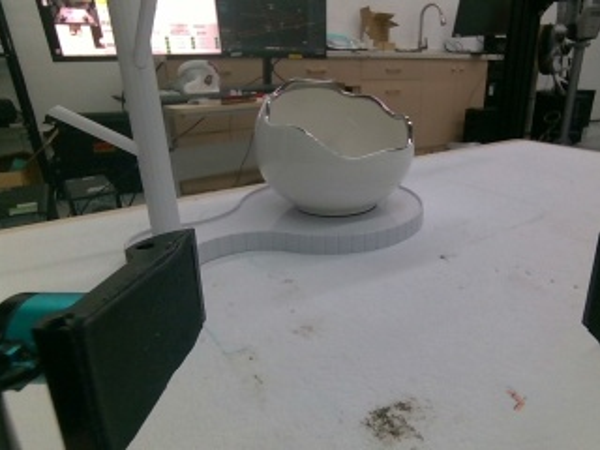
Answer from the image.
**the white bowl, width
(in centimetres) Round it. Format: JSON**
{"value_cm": 13}

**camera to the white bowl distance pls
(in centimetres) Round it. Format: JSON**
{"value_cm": 30}

